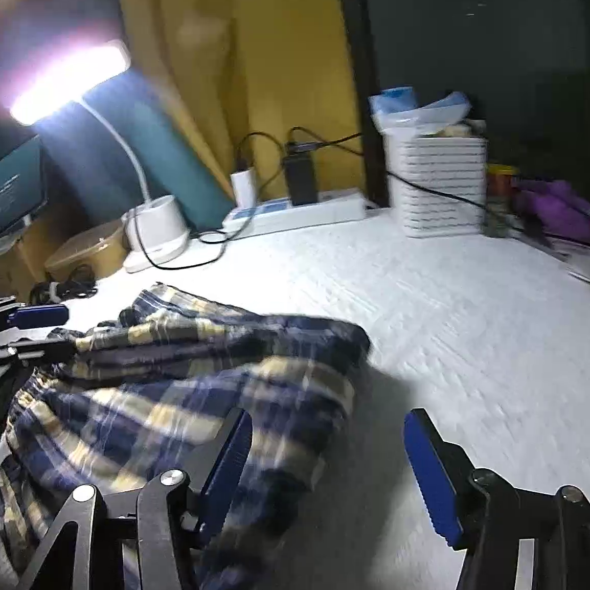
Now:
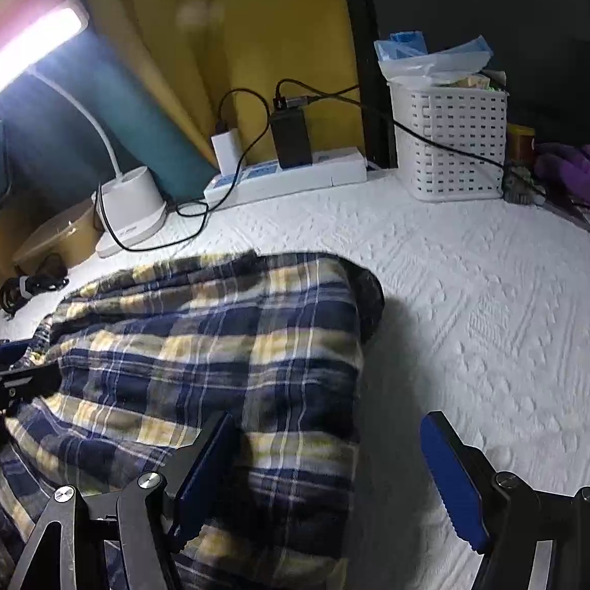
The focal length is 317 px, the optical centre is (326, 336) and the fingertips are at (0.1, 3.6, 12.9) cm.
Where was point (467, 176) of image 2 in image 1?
[448, 214]
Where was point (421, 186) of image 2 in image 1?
[407, 223]
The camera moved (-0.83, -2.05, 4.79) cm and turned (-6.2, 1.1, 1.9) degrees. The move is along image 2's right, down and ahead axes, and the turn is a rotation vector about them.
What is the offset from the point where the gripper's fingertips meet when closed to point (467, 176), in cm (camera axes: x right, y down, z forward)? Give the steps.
In image 1: (448, 214)
Lens distortion: too large to triangulate
Depth ≈ 24.6 cm
Right of the camera ≈ 13.1 cm
Down from the camera ≈ -14.9 cm
Offset = (right, down, depth) − fingertips = (13.1, -14.9, 24.6) − (0.1, 3.6, 12.9) = (13.0, -18.5, 11.7) cm
Would the fingertips close on that exact spot? no
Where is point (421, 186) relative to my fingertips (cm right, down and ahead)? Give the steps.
In image 1: (407, 223)
Lens distortion: too large to triangulate
Depth ≈ 26.4 cm
Right of the camera ≈ 8.9 cm
Down from the camera ≈ -14.1 cm
Offset = (right, down, depth) − fingertips = (8.9, -14.1, 26.4) − (0.1, 3.6, 12.9) = (8.8, -17.7, 13.5) cm
Would the fingertips close on that exact spot? no
